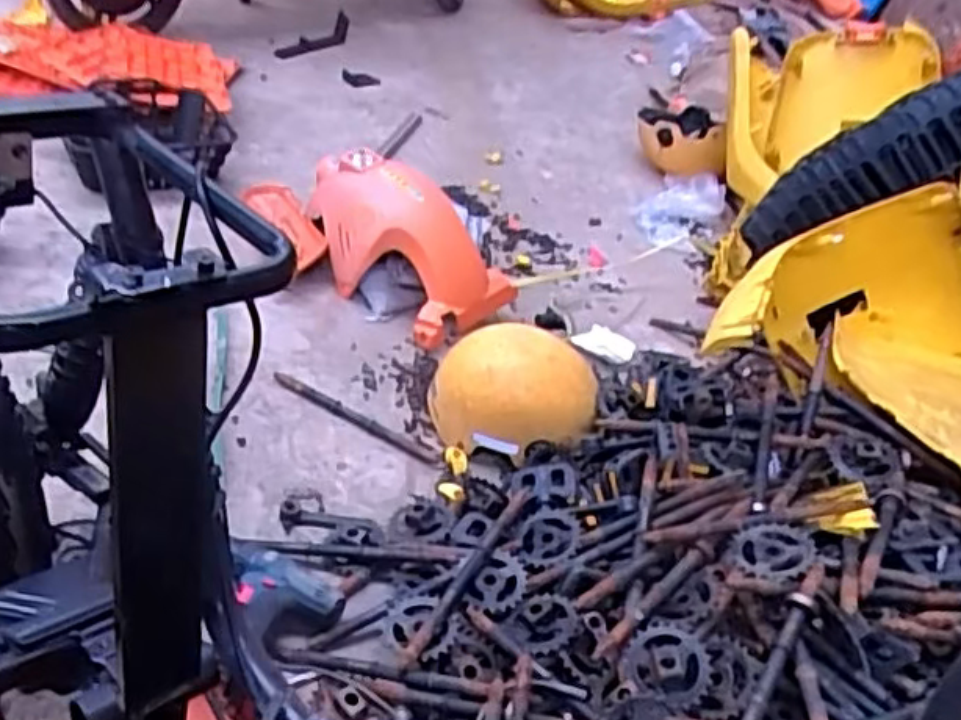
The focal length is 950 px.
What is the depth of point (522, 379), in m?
1.309
